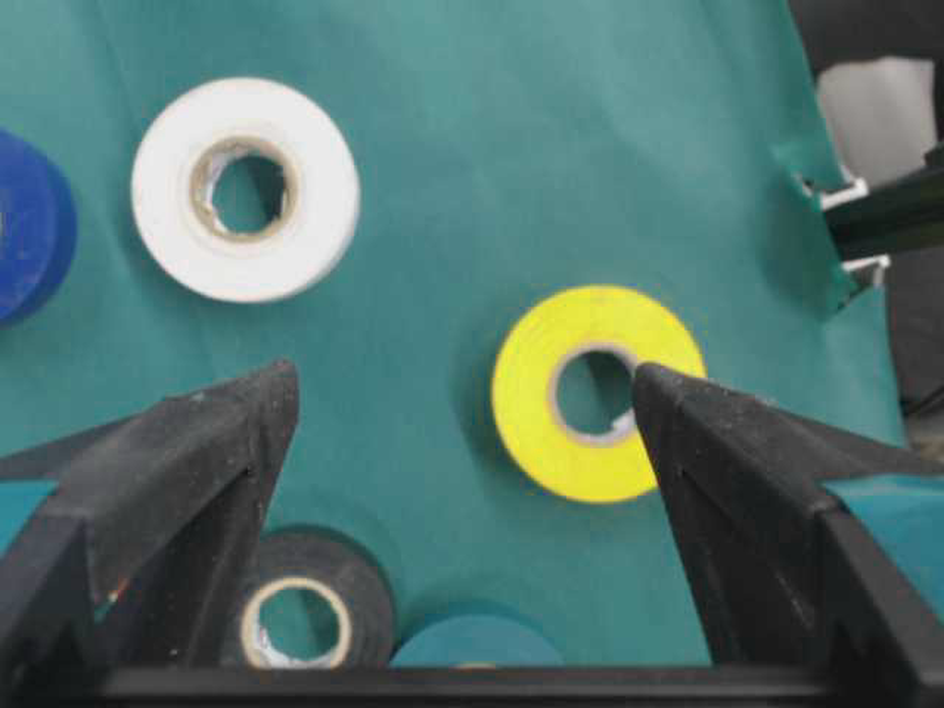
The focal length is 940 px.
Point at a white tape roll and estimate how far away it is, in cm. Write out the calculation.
Location: (247, 191)
Opposite edges: (132, 190), (359, 190)
Size in pixels = 359 - 132 = 227 px
Actual size ≈ 7.8 cm
Depth = focal length * actual size / size in pixels = 940 * 7.8 / 227 = 32.3 cm
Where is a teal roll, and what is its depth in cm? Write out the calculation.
Location: (475, 643)
Opposite edges: (406, 641), (547, 641)
Size in pixels = 547 - 406 = 141 px
Actual size ≈ 4.9 cm
Depth = focal length * actual size / size in pixels = 940 * 4.9 / 141 = 32.7 cm
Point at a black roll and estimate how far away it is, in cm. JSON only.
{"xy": [303, 617], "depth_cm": 33.8}
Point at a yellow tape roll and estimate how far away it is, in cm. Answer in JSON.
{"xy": [590, 396], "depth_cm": 34.3}
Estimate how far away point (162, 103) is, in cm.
34.2
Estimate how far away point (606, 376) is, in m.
0.34
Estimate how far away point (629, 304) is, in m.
0.33
